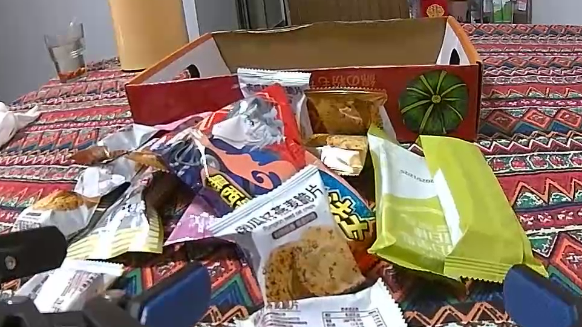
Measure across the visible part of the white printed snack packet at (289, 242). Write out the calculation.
Real span: about 5.6 cm
Edges: (261, 195), (321, 295)
Apparent span = sqrt((321 - 261)^2 + (295 - 195)^2) = 117 px
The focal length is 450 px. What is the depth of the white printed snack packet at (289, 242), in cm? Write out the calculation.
Depth = focal length * real span / apparent span = 450 * 5.6 / 117 = 21.5 cm
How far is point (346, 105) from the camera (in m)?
0.346
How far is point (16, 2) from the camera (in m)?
2.688
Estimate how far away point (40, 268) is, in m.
0.146
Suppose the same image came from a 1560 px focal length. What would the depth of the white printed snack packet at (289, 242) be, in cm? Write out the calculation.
Depth = focal length * real span / apparent span = 1560 * 5.6 / 117 = 74.7 cm
